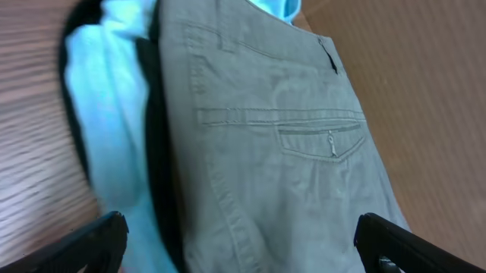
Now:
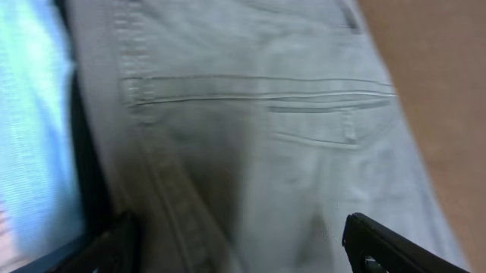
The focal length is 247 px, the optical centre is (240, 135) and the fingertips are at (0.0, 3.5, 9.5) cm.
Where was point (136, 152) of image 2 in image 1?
[200, 160]
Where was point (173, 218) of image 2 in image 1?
[222, 208]
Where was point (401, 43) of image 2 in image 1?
[369, 78]
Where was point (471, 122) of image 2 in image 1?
[421, 142]
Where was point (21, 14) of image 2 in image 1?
[118, 64]
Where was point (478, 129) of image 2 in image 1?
[426, 148]
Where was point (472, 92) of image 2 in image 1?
[420, 119]
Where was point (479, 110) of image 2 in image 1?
[426, 133]
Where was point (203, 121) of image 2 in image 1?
[238, 140]
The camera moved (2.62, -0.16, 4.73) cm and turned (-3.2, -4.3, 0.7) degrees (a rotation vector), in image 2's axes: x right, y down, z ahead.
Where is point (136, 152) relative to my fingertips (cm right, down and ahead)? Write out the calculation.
Same point in image 1: (200, 160)
Lens distortion: small
With the camera's turn undone = (200, 160) rotated by (3.2, 4.3, -0.7) degrees = (219, 146)
Parallax in x = 219 - 136 = 83 px
Pixels from centre = 219 - 240 = -21 px
Depth = (focal length * move right - pixels from centre * move ahead) / parallax = (247 * 2.62 - (-21) * 4.73) / 83 = (647.14 - (-99.33)) / 83 = 746.47 / 83 = 9.0 cm
Right of the camera = (x - centre x) * depth / focal length = (136 - 240) * 9.0 / 247 = -3.8 cm
Down from the camera = (y - centre y) * depth / focal length = (152 - 135) * 9.0 / 247 = 0.6 cm
From the fingertips = (right, down, depth) - fingertips = (-3.8, 0.6, 9.0) - (0.0, 3.5, 9.5) = (-3.8, -2.9, -0.5) cm
Between the fingers? no
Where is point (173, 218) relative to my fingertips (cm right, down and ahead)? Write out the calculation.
Same point in image 1: (222, 208)
Lens distortion: small
With the camera's turn undone = (222, 208) rotated by (3.2, 4.3, -0.7) degrees = (241, 193)
Parallax in x = 241 - 173 = 68 px
Pixels from centre = 241 - 240 = 1 px
Depth = (focal length * move right - pixels from centre * move ahead) / parallax = (247 * 2.62 - 1 * 4.73) / 68 = (647.14 - 4.73) / 68 = 642.41 / 68 = 9.4 cm
Right of the camera = (x - centre x) * depth / focal length = (173 - 240) * 9.4 / 247 = -2.5 cm
Down from the camera = (y - centre y) * depth / focal length = (218 - 135) * 9.4 / 247 = 3.2 cm
From the fingertips = (right, down, depth) - fingertips = (-2.5, 3.2, 9.4) - (0.0, 3.5, 9.5) = (-2.5, -0.3, -0.1) cm
Between the fingers? maybe
